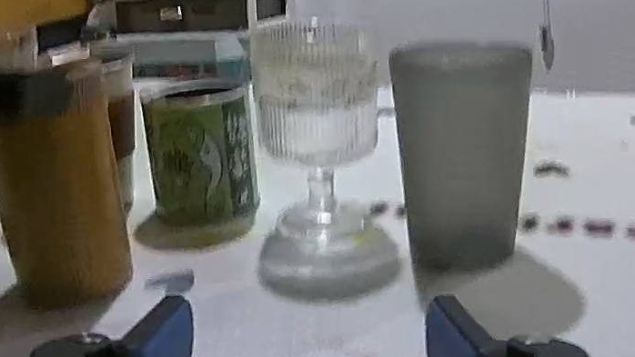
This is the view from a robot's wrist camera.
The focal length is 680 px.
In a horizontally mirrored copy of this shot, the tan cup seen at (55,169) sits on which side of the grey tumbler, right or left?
right
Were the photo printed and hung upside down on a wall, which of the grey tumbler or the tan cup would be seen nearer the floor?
the grey tumbler
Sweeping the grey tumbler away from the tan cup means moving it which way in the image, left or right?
right
